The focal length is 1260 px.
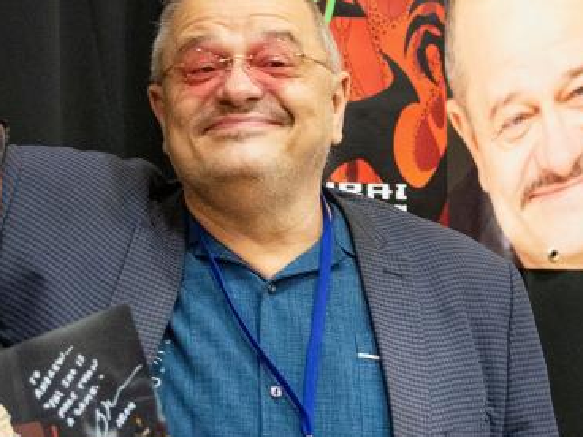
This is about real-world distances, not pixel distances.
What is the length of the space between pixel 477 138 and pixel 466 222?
16 cm

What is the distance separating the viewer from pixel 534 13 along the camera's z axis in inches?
95.6

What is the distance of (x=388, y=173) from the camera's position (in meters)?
2.33

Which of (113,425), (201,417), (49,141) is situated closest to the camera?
(113,425)

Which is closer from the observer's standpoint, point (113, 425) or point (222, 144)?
point (113, 425)

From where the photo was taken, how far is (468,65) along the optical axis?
2392mm

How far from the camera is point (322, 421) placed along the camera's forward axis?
164cm

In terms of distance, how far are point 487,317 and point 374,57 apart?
2.35ft

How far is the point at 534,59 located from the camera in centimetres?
243

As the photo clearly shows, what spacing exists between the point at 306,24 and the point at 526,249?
85 centimetres

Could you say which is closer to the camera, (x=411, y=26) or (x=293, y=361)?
(x=293, y=361)

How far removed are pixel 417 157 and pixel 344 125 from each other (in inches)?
6.1

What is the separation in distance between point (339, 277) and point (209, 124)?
283 mm

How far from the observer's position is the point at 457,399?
168 cm

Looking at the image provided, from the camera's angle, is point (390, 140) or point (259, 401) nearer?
point (259, 401)

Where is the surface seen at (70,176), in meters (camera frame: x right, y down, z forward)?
(-0.30, -0.06, 1.74)

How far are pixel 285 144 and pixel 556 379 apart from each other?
3.35 feet

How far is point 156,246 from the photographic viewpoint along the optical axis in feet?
5.61

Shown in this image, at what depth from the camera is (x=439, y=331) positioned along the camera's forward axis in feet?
5.65

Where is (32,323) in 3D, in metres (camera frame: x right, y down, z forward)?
(-0.32, 0.13, 1.59)

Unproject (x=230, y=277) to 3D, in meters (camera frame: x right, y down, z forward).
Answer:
(-0.08, 0.08, 1.73)

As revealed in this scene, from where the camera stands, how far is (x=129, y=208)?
1.74 metres

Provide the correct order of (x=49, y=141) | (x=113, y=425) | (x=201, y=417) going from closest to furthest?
1. (x=113, y=425)
2. (x=201, y=417)
3. (x=49, y=141)
